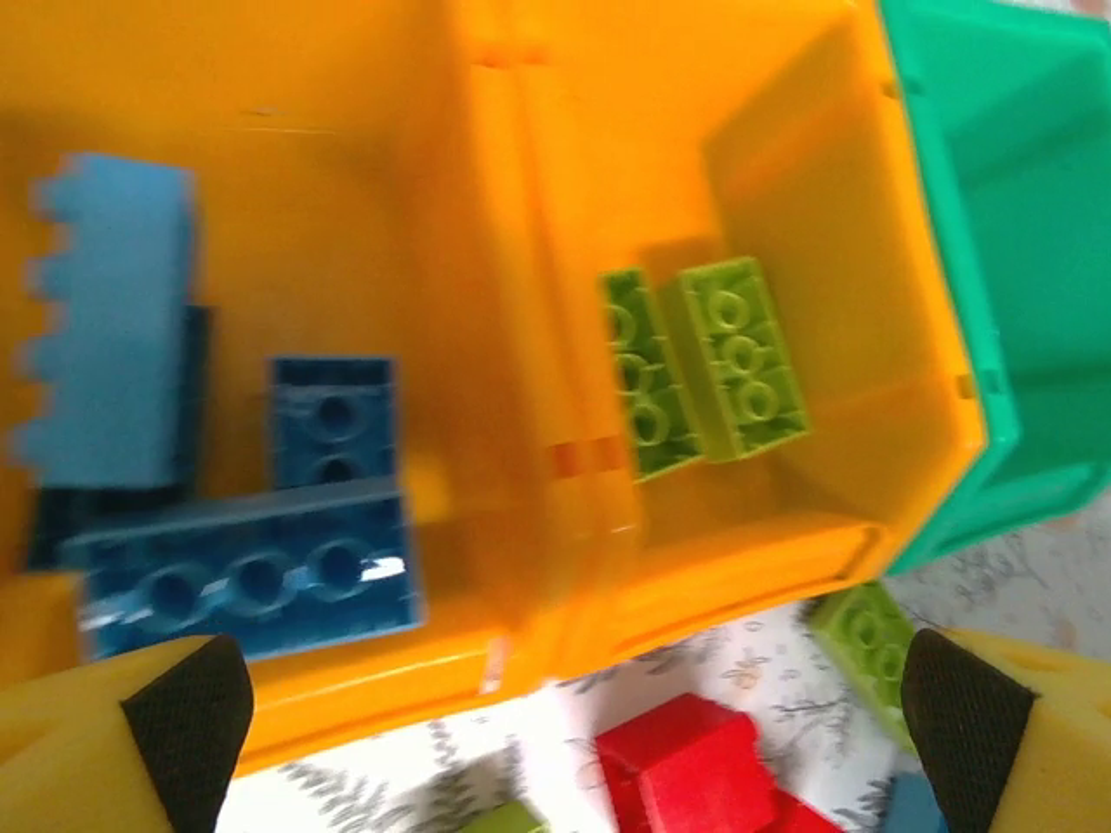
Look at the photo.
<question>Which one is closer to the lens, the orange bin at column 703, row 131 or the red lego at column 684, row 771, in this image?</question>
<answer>red lego</answer>
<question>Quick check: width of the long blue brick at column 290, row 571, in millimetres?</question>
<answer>33</answer>
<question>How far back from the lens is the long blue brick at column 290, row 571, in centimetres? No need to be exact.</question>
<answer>14</answer>
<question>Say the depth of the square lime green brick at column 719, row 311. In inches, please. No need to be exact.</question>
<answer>9</answer>
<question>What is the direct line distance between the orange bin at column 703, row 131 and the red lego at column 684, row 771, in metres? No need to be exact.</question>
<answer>0.21</answer>
